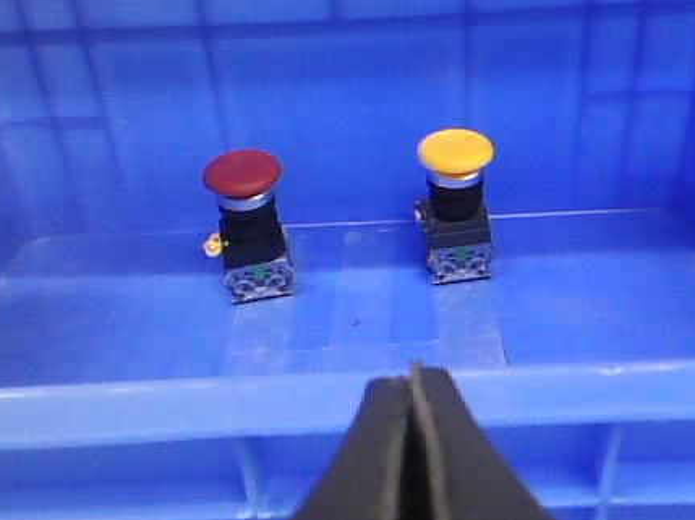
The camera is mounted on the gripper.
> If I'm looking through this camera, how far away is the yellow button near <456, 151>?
The depth is 38.8 cm.
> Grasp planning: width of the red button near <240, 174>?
Around 3.7 cm, I'd say.
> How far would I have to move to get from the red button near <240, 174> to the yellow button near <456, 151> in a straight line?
10.5 cm or so.
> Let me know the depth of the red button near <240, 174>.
Around 38.2 cm.
